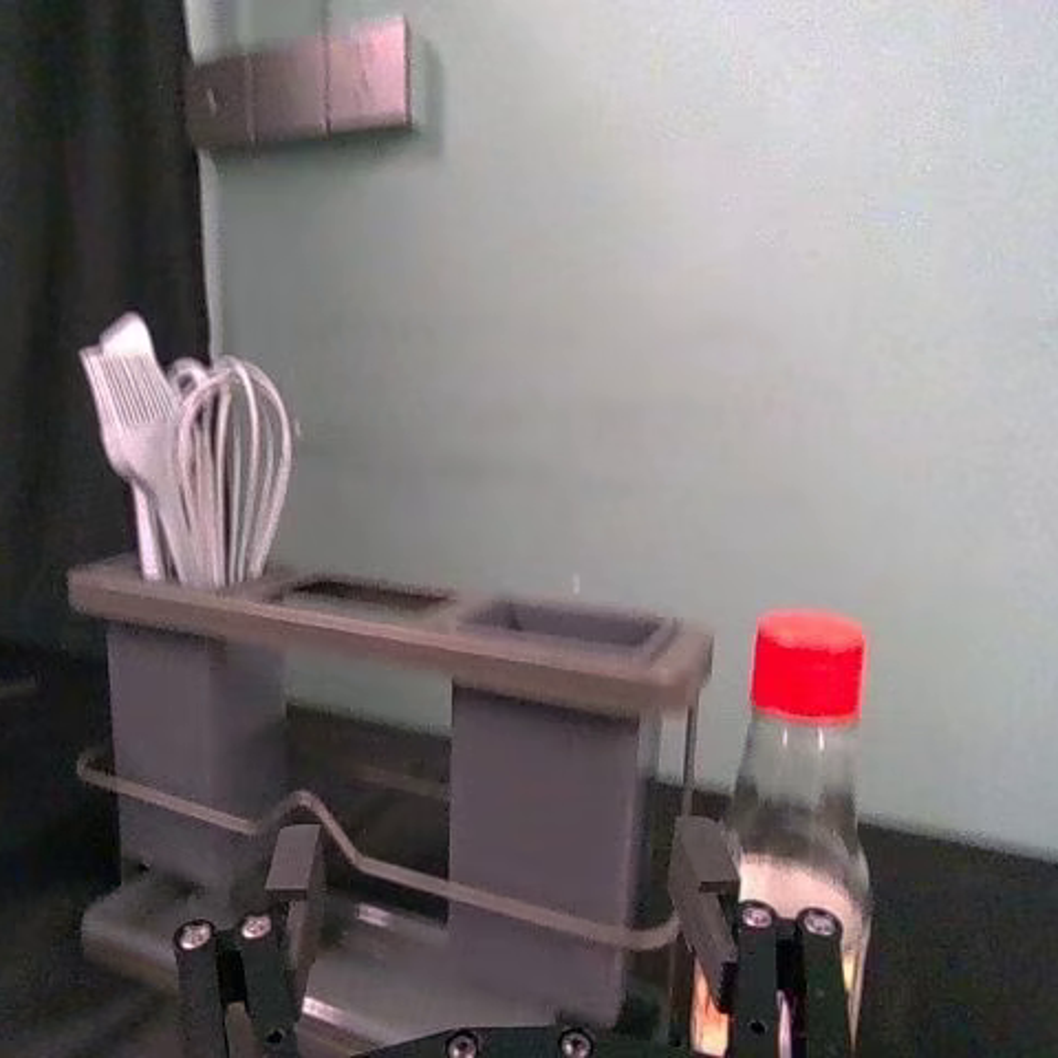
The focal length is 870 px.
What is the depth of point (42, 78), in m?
0.819
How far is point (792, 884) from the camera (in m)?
0.241
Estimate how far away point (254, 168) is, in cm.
91.8
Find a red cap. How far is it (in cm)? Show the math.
Position in the image: (807, 660)
Edge pixels: (755, 661), (863, 670)
Apparent size = √((863 - 755)² + (670 - 661)²) = 108 px
Physical size ≈ 2.8 cm
Depth = focal length × physical size / apparent size = 870 × 2.8 / 108 = 22.6 cm
